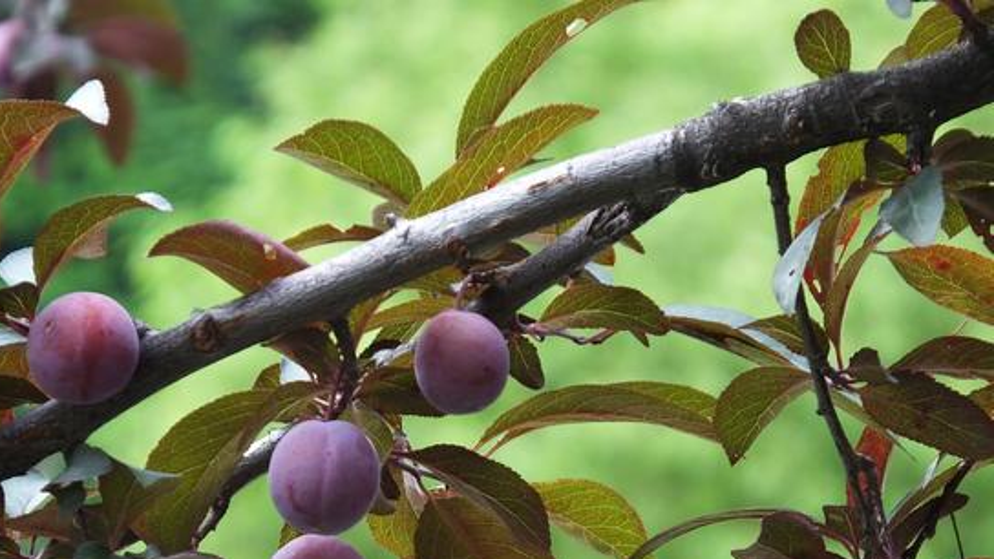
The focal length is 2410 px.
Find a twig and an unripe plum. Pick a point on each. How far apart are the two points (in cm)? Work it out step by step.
Twig: pixel (824, 402), depth ≈ 61.6 cm
Unripe plum: pixel (83, 348), depth ≈ 56.9 cm
Offset in the image plane ≈ 18.4 cm
Depth offset = 61.6 − 56.9 = 4.7 cm
Total distance = √(offset in the image plane² + depth offset²) = √(18.4² + 4.7²) = 19.0 cm
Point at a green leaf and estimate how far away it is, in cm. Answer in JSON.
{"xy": [609, 410], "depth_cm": 65.1}
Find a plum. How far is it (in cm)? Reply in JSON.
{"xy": [324, 475], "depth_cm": 59.1}
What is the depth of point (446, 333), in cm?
59.1
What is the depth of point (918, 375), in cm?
63.6
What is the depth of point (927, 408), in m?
0.64
